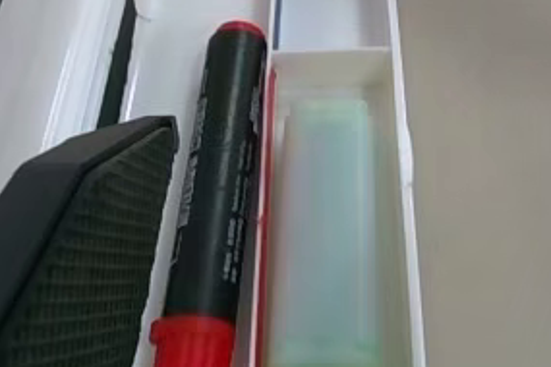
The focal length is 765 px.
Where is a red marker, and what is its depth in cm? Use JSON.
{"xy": [203, 258], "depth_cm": 18.0}
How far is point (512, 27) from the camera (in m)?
0.248
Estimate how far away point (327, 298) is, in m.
0.182
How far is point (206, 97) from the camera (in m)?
0.211
